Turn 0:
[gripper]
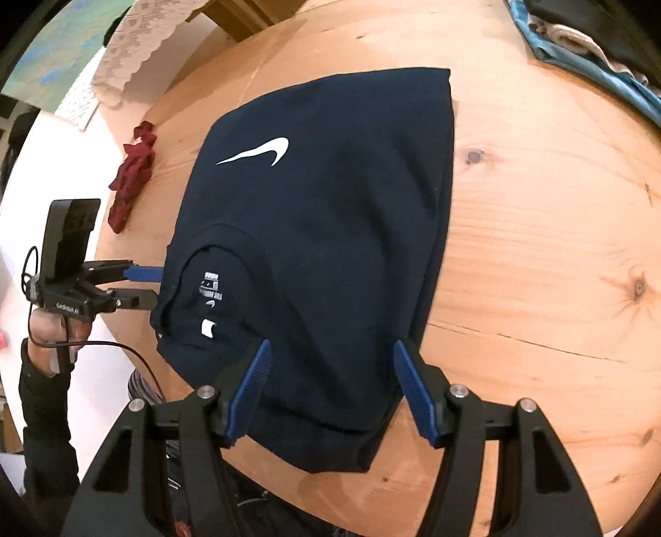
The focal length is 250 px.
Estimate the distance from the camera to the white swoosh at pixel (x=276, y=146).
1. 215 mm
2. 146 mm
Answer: 1. 215 mm
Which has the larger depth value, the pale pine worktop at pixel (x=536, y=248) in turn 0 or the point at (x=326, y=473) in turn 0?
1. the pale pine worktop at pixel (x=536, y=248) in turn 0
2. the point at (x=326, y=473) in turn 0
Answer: 2. the point at (x=326, y=473) in turn 0
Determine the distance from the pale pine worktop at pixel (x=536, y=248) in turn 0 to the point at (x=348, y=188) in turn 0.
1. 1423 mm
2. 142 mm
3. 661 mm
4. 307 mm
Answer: 2. 142 mm
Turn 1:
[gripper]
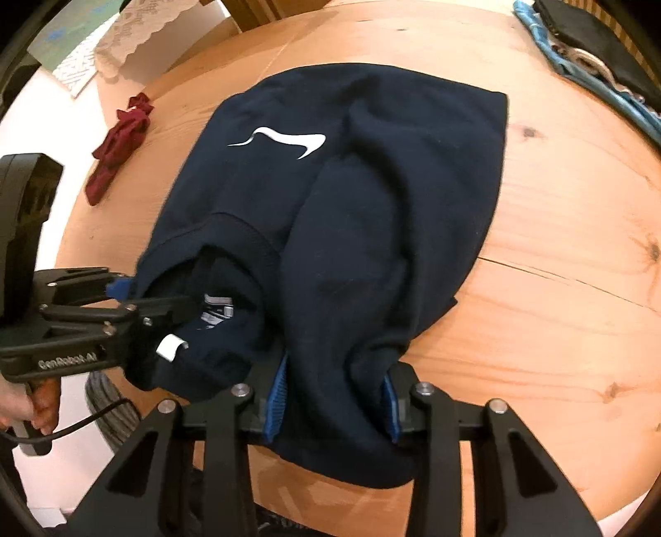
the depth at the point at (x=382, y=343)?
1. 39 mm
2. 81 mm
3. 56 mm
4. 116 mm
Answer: 4. 116 mm
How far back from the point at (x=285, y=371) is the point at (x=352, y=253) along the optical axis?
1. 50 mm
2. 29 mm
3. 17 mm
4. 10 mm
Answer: 2. 29 mm
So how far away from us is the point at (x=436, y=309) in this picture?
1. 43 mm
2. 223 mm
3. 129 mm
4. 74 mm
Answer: 3. 129 mm
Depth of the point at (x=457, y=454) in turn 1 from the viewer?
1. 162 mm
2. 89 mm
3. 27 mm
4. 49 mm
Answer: 4. 49 mm
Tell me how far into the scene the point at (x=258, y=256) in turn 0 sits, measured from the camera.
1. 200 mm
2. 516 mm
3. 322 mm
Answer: 1. 200 mm
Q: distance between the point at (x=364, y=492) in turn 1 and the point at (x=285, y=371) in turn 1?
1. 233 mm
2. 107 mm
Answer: 2. 107 mm
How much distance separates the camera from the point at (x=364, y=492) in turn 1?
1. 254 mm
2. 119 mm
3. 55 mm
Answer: 2. 119 mm
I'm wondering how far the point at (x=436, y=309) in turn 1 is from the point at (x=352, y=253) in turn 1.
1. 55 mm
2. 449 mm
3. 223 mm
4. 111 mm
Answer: 1. 55 mm
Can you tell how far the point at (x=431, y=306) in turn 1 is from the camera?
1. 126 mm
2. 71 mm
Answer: 1. 126 mm
